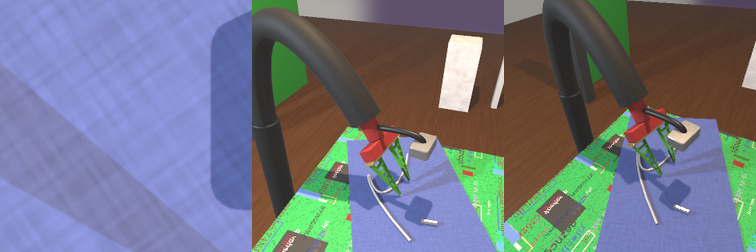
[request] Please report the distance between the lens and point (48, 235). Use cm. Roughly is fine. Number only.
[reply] 13
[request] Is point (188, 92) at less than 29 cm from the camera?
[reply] yep
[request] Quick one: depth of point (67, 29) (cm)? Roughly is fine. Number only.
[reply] 13
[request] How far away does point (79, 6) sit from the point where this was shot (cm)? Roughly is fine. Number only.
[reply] 13
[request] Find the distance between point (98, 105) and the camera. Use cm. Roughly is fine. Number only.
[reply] 13
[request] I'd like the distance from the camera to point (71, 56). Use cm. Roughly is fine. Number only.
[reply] 13
